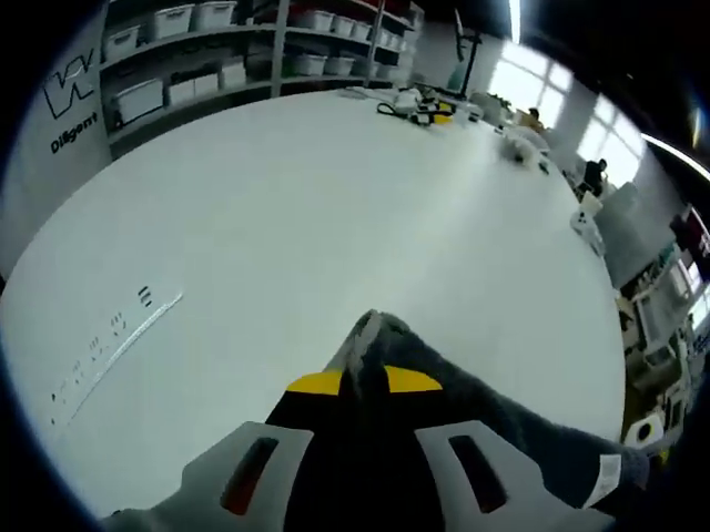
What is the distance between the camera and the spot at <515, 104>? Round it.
Approximately 127 inches.
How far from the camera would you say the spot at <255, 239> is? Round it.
Approximately 9 inches.
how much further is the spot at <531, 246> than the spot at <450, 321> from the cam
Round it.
Approximately 4 inches.
